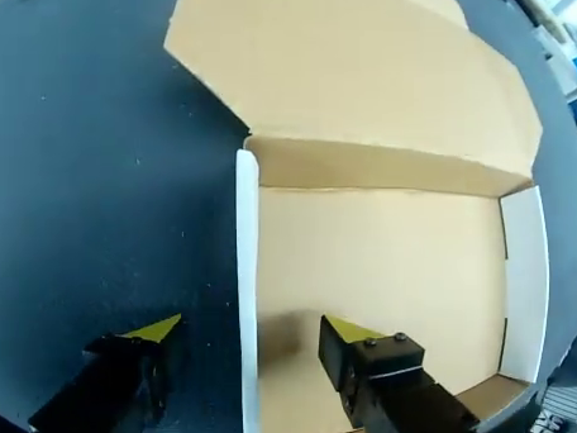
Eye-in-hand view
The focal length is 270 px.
Where along the depth axis is point (157, 320), counting from the camera (millimeters)? No need to be exact. Spell it out.

one hundred eleven millimetres

What distance separates point (139, 288) from the camera (millimeters)? No need to be exact. Spell it out.

one hundred twelve millimetres

So how far away from us is point (282, 246) in this picture (millimeters)? No need to be exact. Spell it out.

one hundred twenty-seven millimetres

Point (55, 218) is how far from point (177, 241) (millimeters)? No need to be exact. Spell it out.

eighty millimetres

How far away from the viewer does point (55, 218) sit (millimeters)? No need to be exact. Spell it out.

one hundred eight millimetres

